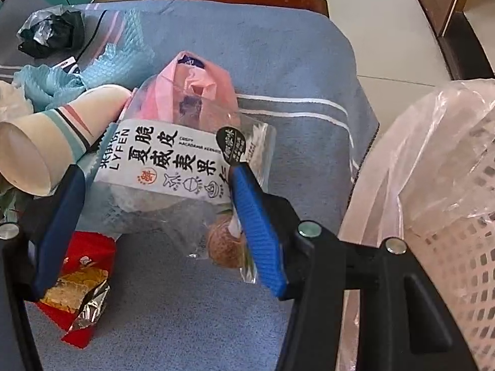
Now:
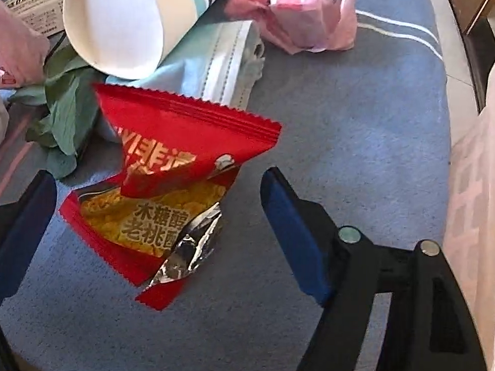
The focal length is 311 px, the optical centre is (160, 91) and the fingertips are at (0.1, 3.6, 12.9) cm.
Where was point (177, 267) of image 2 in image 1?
[86, 320]
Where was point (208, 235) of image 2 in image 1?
[104, 298]
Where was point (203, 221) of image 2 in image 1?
[99, 290]
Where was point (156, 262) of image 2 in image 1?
[72, 317]
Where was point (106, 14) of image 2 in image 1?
[18, 158]
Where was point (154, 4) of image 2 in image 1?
[40, 157]
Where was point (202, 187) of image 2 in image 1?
[92, 271]
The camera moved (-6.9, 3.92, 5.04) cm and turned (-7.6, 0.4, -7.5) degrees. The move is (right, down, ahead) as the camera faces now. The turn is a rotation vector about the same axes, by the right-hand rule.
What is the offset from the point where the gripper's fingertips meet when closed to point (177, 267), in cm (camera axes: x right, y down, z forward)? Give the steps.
In image 1: (86, 320)
Lens distortion: too large to triangulate
Estimated depth: about 11.2 cm
Right of the camera: about 0.7 cm
Down from the camera: about 7.2 cm
Offset = (right, down, depth) - fingertips = (0.7, 7.2, 11.2) - (0.1, 3.6, 12.9) = (0.6, 3.6, -1.7) cm
Is that point where the fingertips would close? no
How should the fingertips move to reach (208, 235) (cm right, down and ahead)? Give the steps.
In image 1: (104, 298)
Lens distortion: too large to triangulate
Estimated depth: about 11.7 cm
Right of the camera: about 2.0 cm
Down from the camera: about 5.9 cm
Offset = (right, down, depth) - fingertips = (2.0, 5.9, 11.7) - (0.1, 3.6, 12.9) = (1.9, 2.3, -1.2) cm
Is that point where the fingertips would close? no
